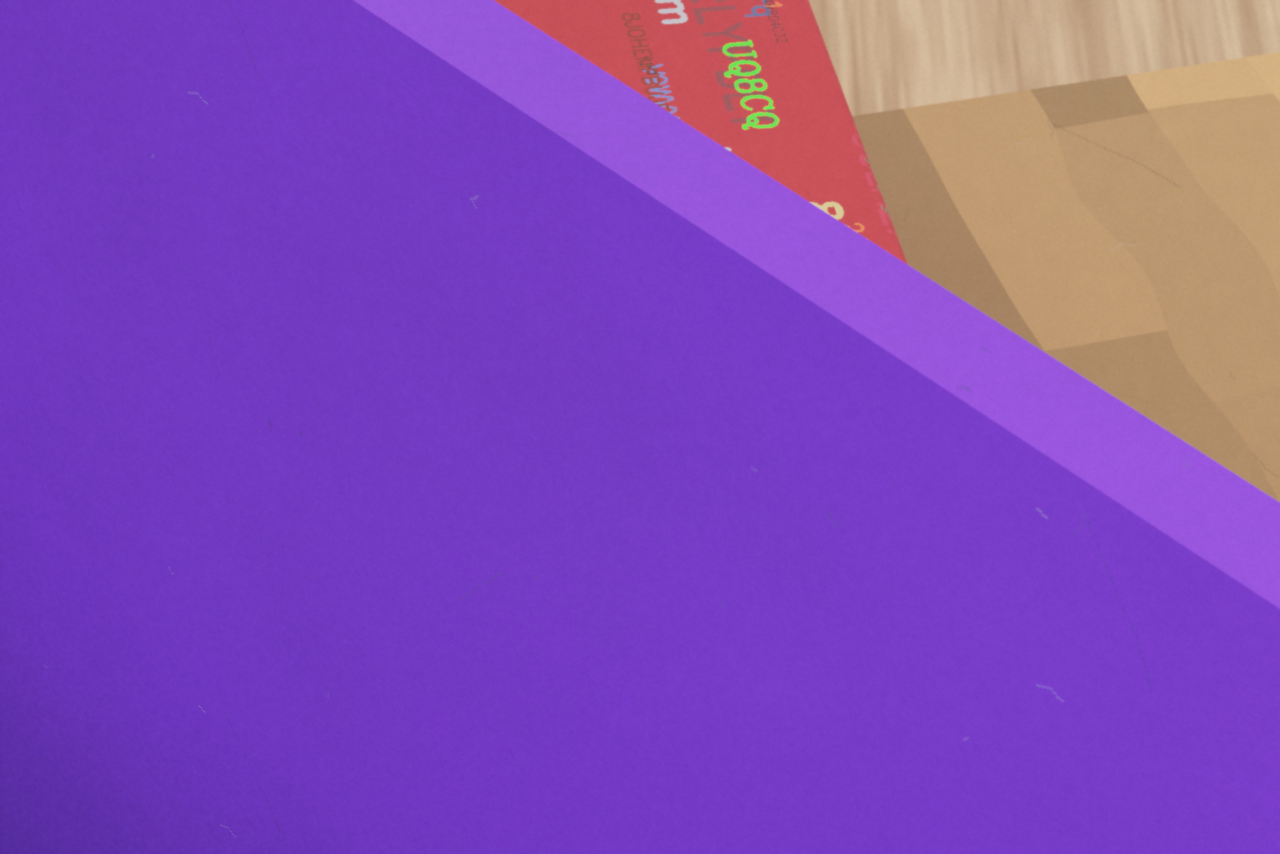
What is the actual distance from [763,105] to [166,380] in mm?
214

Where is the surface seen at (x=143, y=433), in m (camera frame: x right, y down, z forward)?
(-0.040, 0.001, 0.295)

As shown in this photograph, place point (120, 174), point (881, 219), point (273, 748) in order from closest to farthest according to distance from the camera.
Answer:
point (120, 174)
point (273, 748)
point (881, 219)

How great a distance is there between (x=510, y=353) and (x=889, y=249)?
224 millimetres

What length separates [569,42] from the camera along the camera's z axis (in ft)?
1.638

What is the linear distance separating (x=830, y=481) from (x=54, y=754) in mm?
130

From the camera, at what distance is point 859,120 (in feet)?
1.961

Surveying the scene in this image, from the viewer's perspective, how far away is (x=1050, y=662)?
8.78 inches

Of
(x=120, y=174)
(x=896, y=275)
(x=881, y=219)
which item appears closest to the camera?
(x=896, y=275)

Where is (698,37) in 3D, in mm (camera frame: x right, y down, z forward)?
(8, -54, 502)

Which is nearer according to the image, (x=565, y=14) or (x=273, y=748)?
(x=273, y=748)

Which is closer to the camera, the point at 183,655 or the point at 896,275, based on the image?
the point at 896,275

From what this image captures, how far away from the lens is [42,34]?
10.88 inches

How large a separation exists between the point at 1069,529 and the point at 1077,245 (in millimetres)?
365

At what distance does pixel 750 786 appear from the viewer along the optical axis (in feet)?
0.834

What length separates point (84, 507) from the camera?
309mm

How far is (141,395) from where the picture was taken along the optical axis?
29.2cm

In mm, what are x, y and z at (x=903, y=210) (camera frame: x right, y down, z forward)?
(42, -35, 581)

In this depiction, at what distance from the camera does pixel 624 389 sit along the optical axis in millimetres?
242

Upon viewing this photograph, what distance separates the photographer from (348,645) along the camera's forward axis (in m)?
0.287

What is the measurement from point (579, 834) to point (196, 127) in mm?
60

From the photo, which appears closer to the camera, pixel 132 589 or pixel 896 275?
pixel 896 275

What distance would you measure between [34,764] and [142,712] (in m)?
0.027
